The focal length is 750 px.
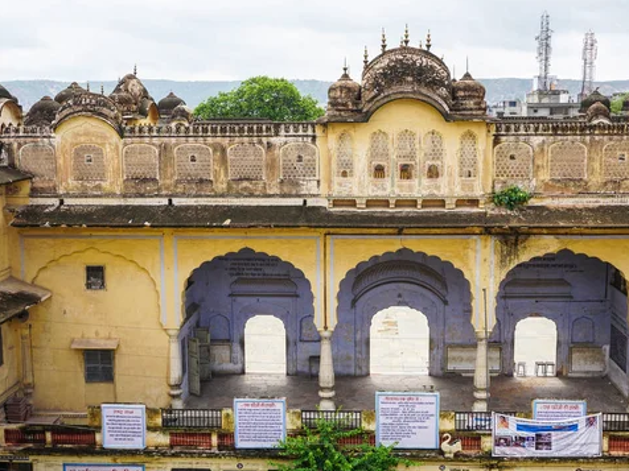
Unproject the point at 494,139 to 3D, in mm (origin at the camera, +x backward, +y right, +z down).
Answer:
(-15991, 3899, -2085)

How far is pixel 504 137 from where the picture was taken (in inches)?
629

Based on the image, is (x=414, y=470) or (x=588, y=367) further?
(x=588, y=367)

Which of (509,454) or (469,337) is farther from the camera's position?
(469,337)

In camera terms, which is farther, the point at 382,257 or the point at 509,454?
the point at 382,257

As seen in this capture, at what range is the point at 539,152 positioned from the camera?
16004 millimetres

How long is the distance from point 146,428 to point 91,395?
2614mm

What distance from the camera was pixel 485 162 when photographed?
52.0 feet

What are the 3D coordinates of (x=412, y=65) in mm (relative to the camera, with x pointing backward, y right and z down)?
(-16050, 2129, -3685)

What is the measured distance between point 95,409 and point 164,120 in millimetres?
12578

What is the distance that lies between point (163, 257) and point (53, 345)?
10.9ft

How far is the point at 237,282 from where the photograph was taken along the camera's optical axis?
19368 mm

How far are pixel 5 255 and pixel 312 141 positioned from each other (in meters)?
7.23

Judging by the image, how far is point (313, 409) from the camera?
54.3 ft

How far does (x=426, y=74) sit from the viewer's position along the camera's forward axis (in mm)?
15993

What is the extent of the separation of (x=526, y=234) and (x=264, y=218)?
18.2ft

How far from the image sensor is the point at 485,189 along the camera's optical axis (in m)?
15.9

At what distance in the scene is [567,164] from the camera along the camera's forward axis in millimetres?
15998

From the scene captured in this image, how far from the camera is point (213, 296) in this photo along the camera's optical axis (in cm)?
1952

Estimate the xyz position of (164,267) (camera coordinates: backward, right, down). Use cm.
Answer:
(-1641, -327, 69)

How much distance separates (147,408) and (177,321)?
211 centimetres
